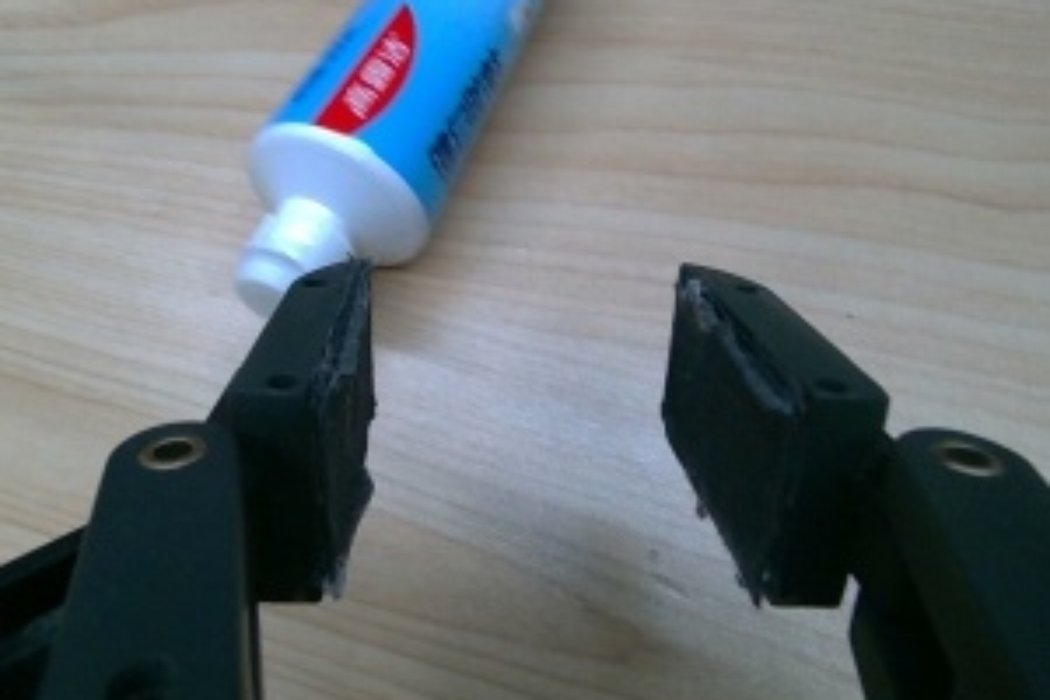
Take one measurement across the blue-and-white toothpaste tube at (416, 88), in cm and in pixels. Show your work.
Actual size ≈ 3.2 cm
Endpoints: (330, 45), (480, 120)
Size in the image = √((480 - 330)² + (120 - 45)²) = 168 px
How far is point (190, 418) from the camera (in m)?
0.14
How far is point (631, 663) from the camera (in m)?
0.12
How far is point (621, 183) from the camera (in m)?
0.17
